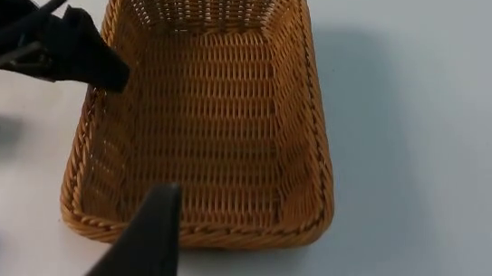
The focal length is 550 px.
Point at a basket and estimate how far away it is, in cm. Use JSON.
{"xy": [202, 113], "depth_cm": 53.6}
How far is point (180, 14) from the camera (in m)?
0.608
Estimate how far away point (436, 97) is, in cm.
55.3
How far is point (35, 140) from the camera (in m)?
0.523
